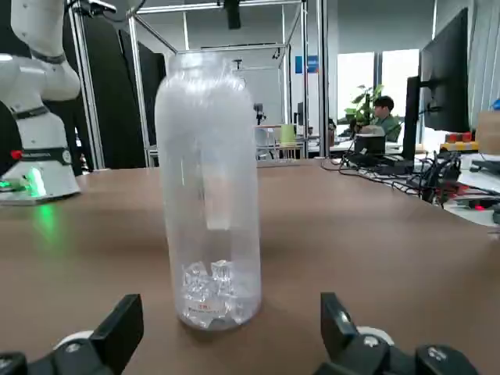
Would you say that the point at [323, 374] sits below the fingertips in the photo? yes
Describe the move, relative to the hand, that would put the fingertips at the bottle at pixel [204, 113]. 2.8 centimetres left, 10.3 centimetres up, 9.3 centimetres forward
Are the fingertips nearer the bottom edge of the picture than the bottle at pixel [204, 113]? yes
